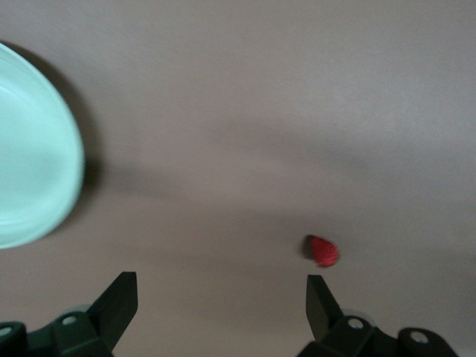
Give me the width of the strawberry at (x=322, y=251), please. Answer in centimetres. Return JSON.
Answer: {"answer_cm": 3.1}
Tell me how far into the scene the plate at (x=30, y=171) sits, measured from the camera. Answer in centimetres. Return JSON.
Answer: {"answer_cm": 27.9}
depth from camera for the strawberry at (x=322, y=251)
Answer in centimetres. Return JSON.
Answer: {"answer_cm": 33.4}
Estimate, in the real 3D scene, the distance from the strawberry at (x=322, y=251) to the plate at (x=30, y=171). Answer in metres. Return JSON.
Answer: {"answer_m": 0.319}
